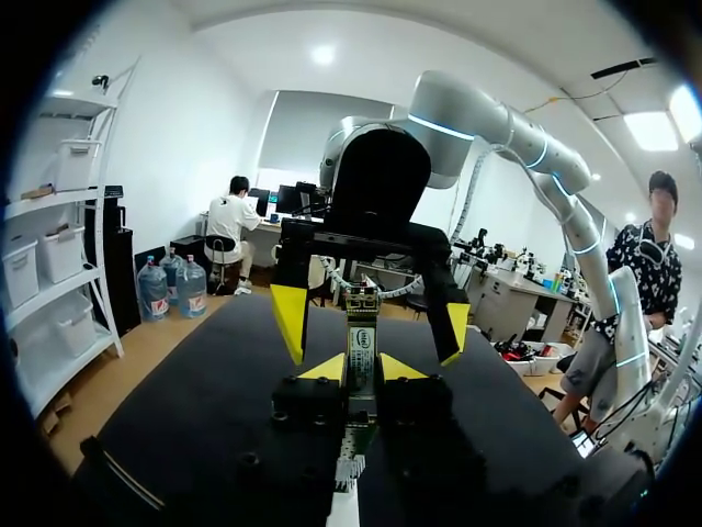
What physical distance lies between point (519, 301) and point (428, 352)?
1632 millimetres

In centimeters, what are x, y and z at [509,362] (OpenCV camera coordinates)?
(112.3, 71.6, 138.6)

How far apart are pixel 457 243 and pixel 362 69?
2191 mm

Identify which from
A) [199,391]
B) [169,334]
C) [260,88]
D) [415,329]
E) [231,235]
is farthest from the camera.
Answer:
[260,88]

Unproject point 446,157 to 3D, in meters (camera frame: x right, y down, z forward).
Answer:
(0.114, -0.148, 0.269)

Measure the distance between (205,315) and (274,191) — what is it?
6.085 feet

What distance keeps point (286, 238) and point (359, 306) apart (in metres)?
0.078

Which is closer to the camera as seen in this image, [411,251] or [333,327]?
[411,251]

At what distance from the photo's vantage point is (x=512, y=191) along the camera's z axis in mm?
2692

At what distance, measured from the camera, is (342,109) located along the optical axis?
2512mm

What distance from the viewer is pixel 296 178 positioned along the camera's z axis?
9.053 feet

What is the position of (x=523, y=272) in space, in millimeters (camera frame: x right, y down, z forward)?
(2108, 56, 2470)

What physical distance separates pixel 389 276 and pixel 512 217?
2018mm

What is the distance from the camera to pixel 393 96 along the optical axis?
2.276 metres

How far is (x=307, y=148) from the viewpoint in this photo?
265.7cm

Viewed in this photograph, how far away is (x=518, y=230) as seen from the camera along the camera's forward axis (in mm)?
2793

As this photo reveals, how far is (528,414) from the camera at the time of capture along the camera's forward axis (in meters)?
0.274

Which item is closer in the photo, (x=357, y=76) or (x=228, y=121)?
(x=357, y=76)

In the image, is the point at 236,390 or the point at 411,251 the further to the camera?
the point at 236,390

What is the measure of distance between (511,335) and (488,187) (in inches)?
81.12

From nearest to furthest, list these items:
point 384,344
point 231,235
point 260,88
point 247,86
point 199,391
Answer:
point 199,391
point 384,344
point 231,235
point 247,86
point 260,88

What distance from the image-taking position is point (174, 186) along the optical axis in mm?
1620

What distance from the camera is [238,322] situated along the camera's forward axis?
1.405 ft
